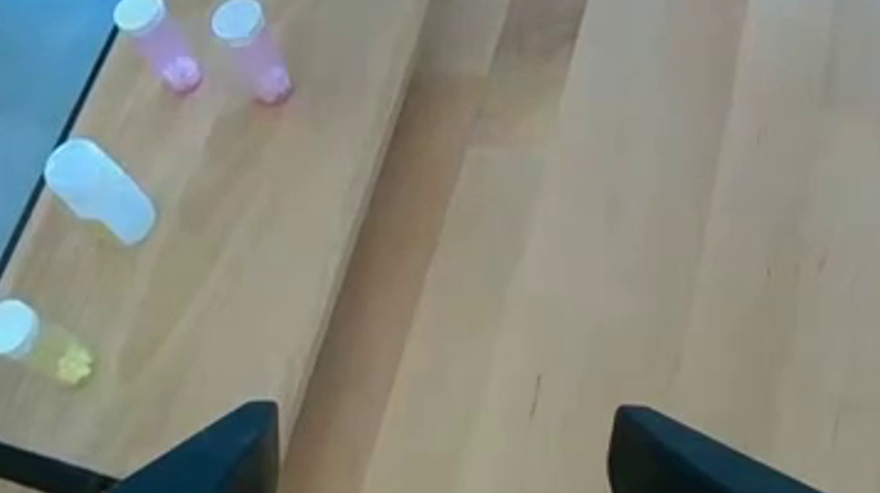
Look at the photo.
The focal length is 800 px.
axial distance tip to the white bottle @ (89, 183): 29.9 centimetres.
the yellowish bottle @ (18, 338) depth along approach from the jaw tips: 24.4 centimetres.
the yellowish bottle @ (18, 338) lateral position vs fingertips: 17.6 centimetres left.
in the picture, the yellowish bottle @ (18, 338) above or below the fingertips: Above.
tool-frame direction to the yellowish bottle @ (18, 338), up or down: Down.
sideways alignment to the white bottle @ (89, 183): 15.4 centimetres left.
